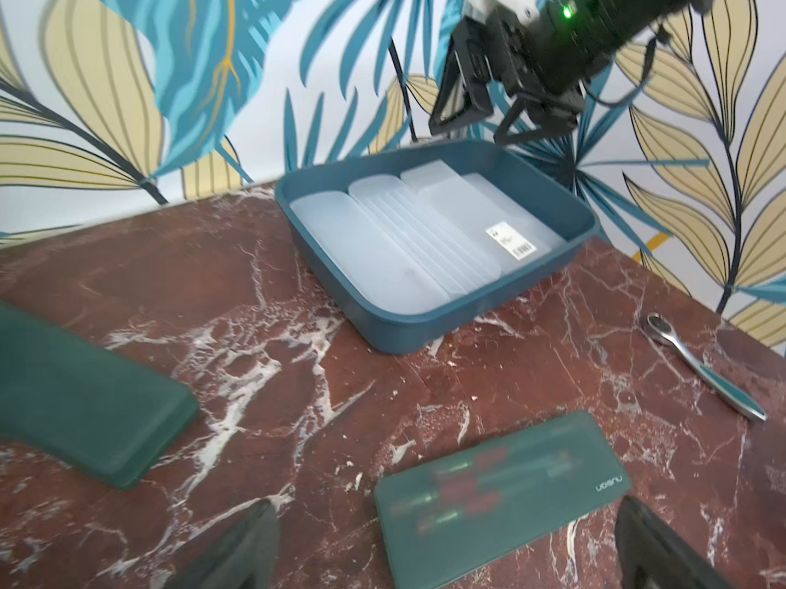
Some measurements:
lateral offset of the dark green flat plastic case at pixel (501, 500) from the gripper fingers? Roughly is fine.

0.04 m right

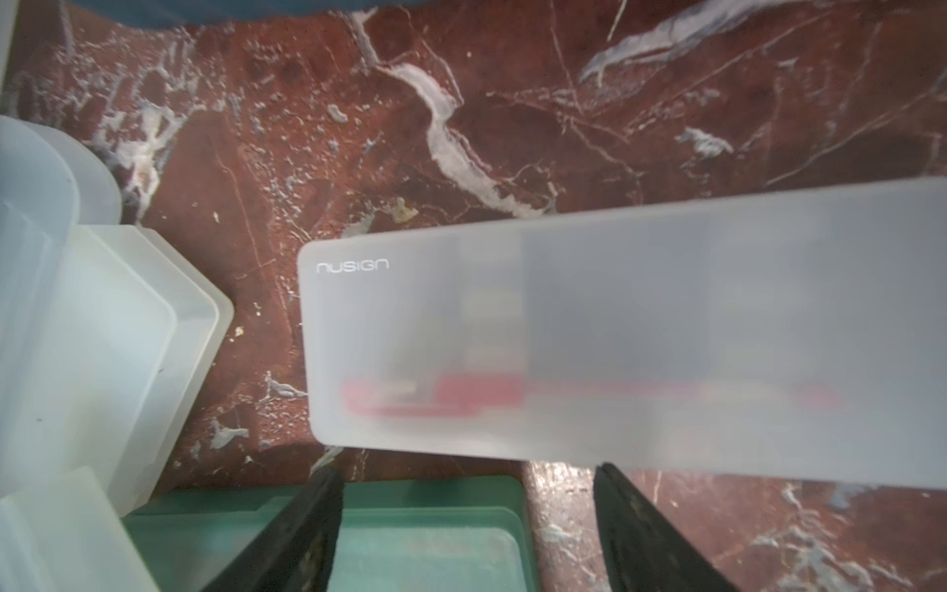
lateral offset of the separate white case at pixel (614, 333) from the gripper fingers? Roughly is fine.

0.04 m right

